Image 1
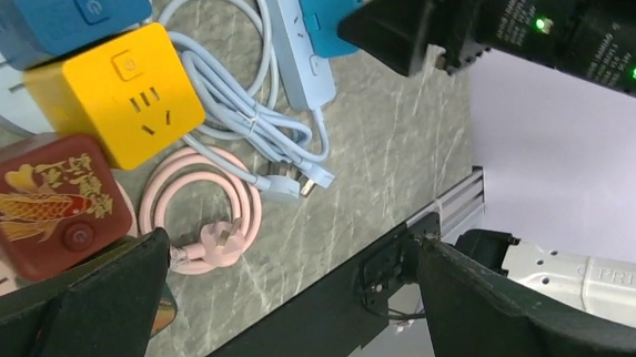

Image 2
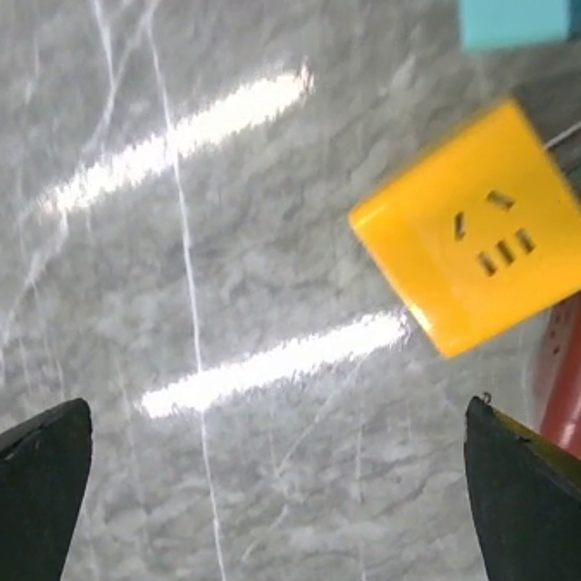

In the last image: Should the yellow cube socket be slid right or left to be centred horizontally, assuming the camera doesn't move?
Left
